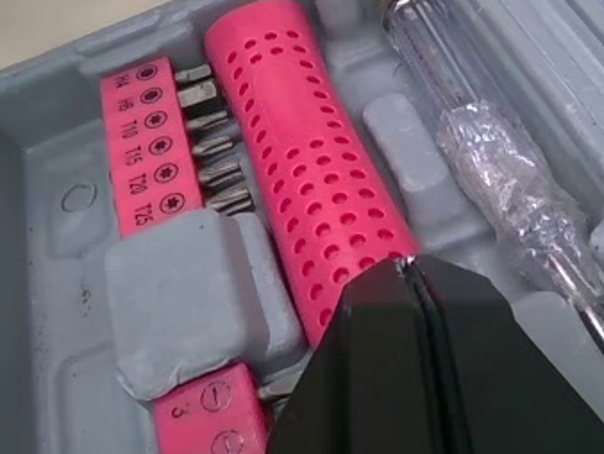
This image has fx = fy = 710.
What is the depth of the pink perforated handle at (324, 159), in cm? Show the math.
True size ≈ 2.0 cm
Edges: (258, 183), (364, 146)
Apparent size = √((364 − 258)² + (183 − 146)²) = 112 px
Depth = focal length × true size / apparent size = 710 × 2.0 / 112 = 12.7 cm
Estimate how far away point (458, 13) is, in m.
0.14
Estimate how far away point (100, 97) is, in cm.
15.7
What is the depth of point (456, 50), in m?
0.14
